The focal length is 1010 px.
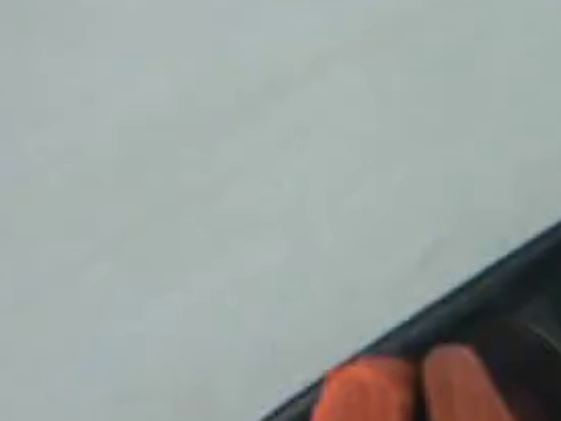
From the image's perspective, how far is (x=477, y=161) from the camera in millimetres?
440

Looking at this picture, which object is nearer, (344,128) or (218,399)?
(218,399)

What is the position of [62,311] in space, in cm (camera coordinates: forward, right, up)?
(43.0, -8.7, -4.0)

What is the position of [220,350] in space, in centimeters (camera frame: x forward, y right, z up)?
(41.1, -2.3, -5.5)

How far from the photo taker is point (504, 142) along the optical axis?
0.443 meters

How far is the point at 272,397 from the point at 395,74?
163mm

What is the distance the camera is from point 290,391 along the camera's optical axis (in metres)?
0.398

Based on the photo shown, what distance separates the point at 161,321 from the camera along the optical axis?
0.421m

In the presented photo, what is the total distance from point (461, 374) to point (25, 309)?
348 mm

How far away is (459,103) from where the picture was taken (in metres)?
0.456

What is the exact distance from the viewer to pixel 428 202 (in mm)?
432

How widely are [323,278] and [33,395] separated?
12.0 centimetres

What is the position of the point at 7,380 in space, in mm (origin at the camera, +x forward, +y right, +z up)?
(418, -105, -66)

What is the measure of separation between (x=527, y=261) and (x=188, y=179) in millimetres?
172

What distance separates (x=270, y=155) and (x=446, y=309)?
14.7 centimetres

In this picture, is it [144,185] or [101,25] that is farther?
[101,25]

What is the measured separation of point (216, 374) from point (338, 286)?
59 millimetres

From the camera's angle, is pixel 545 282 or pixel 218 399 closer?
pixel 545 282

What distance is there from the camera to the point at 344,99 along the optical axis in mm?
466

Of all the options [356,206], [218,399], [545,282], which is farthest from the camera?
[356,206]

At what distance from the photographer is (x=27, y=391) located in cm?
41.4

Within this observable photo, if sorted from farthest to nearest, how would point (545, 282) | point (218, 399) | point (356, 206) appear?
1. point (356, 206)
2. point (218, 399)
3. point (545, 282)

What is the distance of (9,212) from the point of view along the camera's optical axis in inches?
18.02
